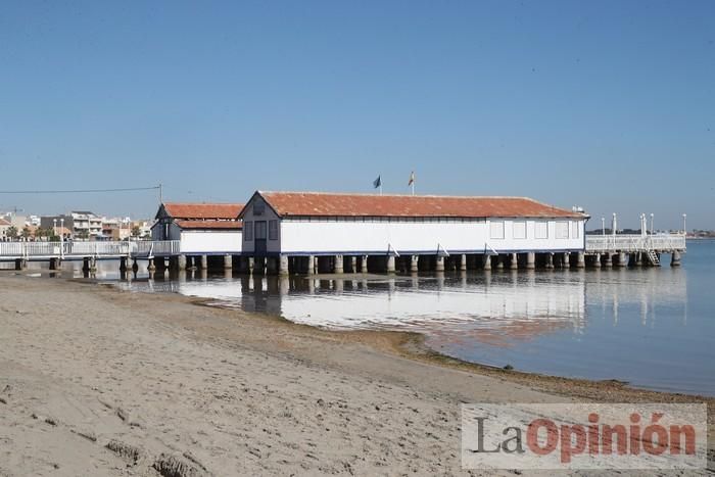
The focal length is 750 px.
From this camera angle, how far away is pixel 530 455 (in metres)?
8.19

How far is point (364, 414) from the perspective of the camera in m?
9.34

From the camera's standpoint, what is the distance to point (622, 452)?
854 cm

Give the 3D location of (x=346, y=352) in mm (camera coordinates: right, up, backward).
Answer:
(-230, -2451, -16125)

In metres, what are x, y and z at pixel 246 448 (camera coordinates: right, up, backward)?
(-1.09, -2.08, -7.43)

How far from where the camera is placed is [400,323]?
24.9 meters

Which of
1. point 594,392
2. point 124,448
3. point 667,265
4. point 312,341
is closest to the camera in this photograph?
point 124,448

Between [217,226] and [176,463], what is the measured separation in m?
51.3

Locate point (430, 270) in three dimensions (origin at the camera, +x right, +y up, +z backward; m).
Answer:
(5.61, -2.43, -57.81)

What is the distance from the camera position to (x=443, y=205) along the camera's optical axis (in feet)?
190

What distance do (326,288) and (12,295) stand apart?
17832 millimetres

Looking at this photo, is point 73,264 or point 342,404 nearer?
point 342,404

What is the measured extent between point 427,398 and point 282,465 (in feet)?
13.9

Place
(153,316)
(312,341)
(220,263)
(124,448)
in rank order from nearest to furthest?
(124,448)
(312,341)
(153,316)
(220,263)

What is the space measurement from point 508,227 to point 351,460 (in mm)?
53220

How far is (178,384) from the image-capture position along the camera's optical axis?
10.5m

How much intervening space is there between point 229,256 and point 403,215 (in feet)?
44.7

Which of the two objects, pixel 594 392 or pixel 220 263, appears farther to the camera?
pixel 220 263

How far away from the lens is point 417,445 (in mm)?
8062

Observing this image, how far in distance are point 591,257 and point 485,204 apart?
1374 centimetres

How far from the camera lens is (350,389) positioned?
434 inches

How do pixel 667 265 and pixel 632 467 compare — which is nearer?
pixel 632 467

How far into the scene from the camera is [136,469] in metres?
6.39
